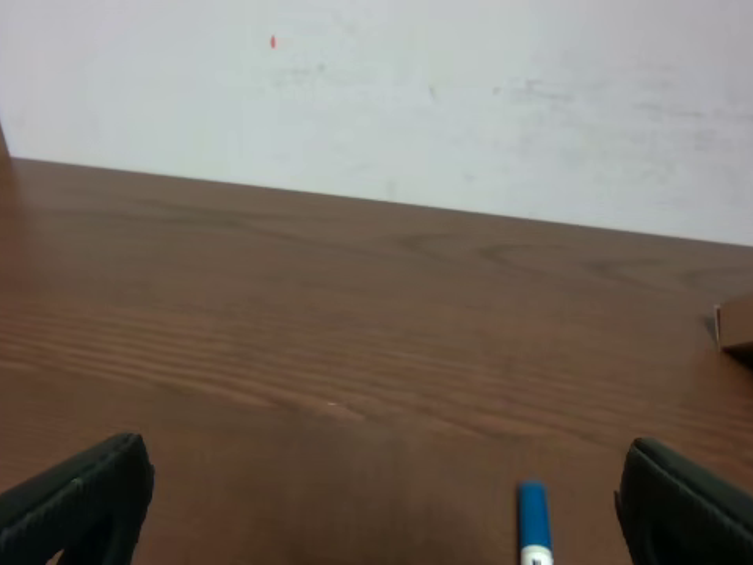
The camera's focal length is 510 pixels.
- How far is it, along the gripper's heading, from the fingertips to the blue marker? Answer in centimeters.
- 11.7 cm
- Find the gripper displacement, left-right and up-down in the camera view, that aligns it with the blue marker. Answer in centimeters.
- 8.0 cm to the right / 15.3 cm down
